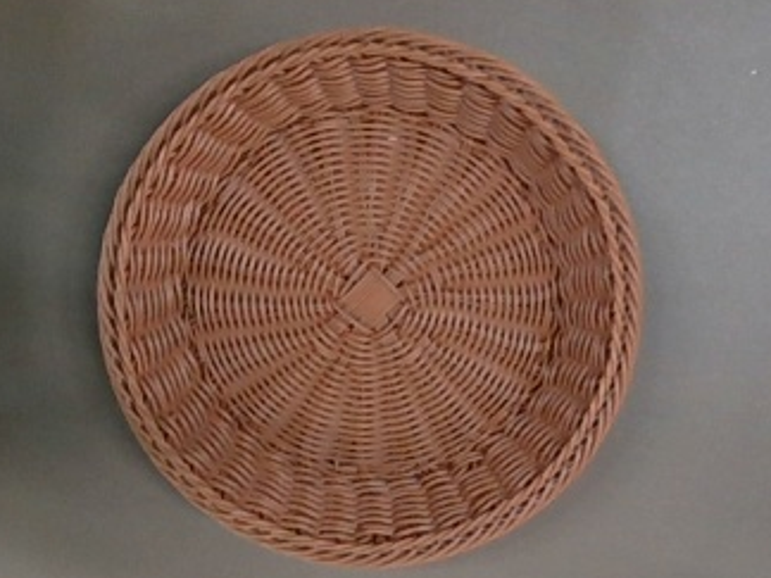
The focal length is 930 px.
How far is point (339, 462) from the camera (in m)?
0.553
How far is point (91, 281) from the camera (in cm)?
54.7
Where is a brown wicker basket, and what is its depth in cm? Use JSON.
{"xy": [372, 286], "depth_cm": 53.8}
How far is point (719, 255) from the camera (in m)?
0.546
